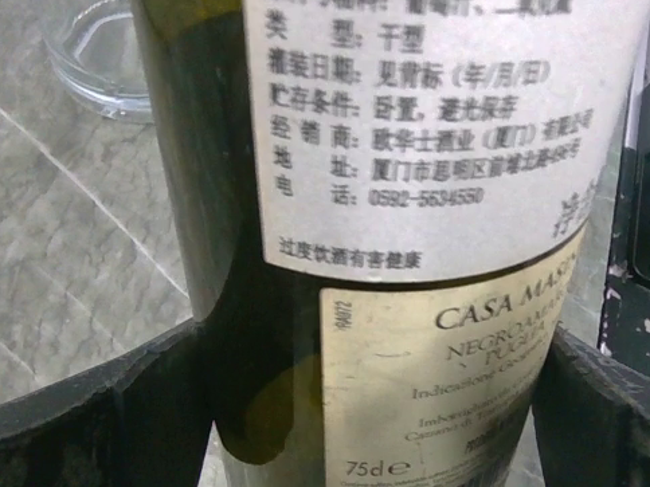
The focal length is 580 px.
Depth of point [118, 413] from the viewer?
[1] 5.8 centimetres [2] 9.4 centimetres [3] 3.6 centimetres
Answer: 2
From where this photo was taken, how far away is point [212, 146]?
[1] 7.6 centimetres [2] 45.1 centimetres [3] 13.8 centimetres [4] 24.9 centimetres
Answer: 1
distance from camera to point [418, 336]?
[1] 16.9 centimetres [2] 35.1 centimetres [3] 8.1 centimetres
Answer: 3
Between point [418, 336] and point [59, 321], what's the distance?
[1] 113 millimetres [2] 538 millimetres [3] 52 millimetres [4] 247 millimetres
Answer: 4
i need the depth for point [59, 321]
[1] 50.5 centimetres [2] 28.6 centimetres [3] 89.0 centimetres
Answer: 2
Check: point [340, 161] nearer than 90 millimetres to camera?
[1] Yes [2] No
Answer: 1
